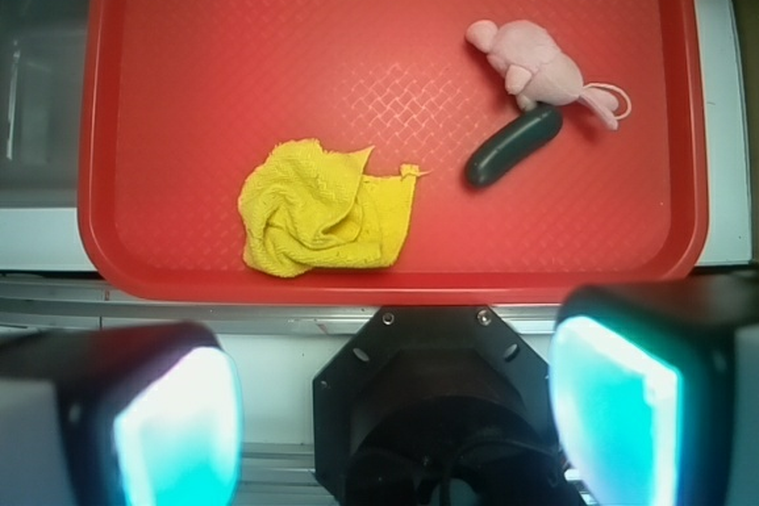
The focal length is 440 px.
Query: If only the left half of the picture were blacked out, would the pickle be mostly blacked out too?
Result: No.
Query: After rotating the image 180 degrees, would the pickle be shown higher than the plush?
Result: Yes.
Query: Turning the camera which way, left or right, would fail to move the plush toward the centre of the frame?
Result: Left.
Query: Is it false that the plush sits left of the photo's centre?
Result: Yes.
